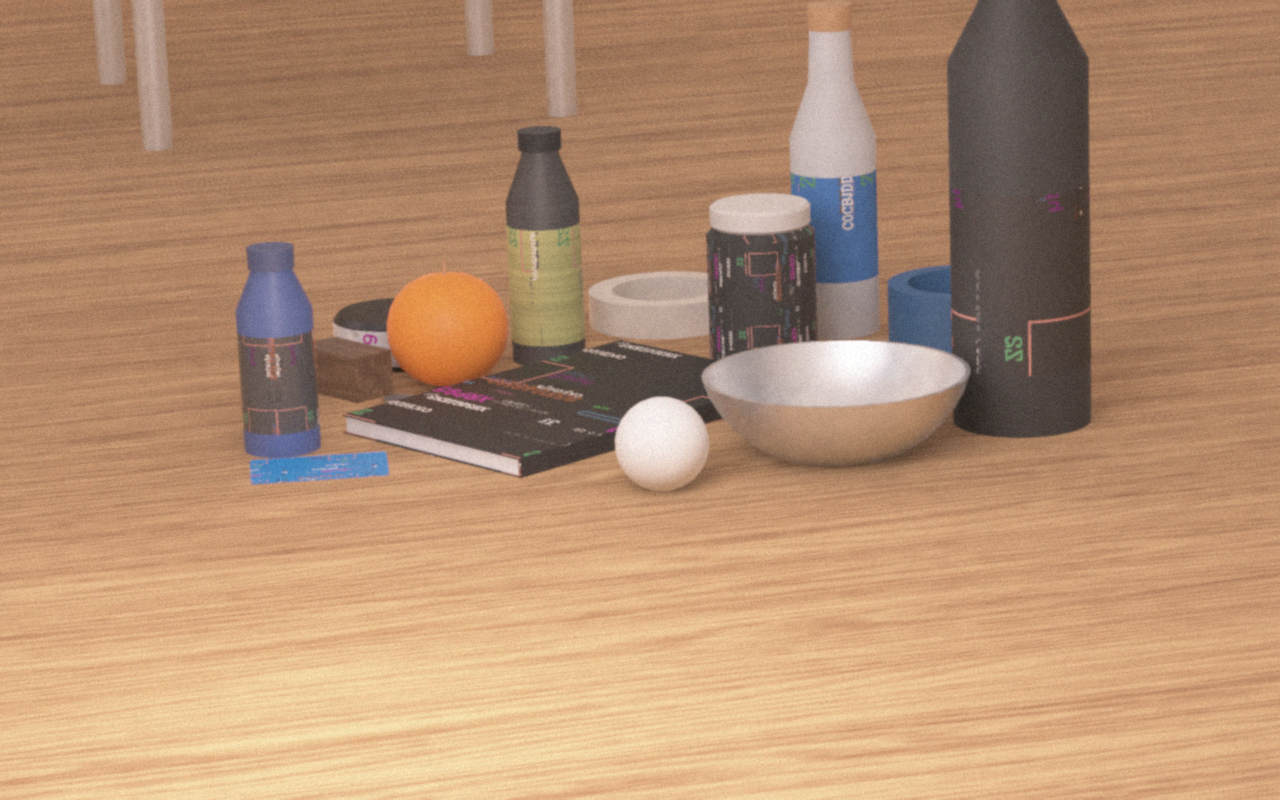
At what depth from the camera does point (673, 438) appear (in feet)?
7.275

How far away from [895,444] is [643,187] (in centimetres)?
91.6

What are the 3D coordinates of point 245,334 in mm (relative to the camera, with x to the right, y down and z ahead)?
(-249, -41, 2341)

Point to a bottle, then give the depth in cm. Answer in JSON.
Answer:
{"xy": [544, 252], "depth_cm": 253.3}

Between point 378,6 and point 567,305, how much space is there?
169.6 cm

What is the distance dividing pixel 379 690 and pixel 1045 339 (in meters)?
0.590

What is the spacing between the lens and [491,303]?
2492mm

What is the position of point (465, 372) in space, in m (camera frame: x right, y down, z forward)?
(-0.117, -0.018, 2.488)

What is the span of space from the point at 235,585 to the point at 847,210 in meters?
0.651

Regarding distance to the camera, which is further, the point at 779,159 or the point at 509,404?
the point at 779,159

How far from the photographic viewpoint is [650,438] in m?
2.217

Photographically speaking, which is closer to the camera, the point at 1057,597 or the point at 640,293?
the point at 1057,597

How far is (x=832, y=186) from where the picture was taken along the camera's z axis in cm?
257.2

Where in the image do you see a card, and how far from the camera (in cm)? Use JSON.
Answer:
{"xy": [319, 467], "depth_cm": 232.6}

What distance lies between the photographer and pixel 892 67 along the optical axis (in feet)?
12.022

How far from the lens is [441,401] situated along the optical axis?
2426 mm

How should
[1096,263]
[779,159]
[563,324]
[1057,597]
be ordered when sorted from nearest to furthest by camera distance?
[1057,597]
[563,324]
[1096,263]
[779,159]

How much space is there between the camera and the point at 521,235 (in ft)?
8.317

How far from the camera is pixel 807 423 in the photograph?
7.333 ft
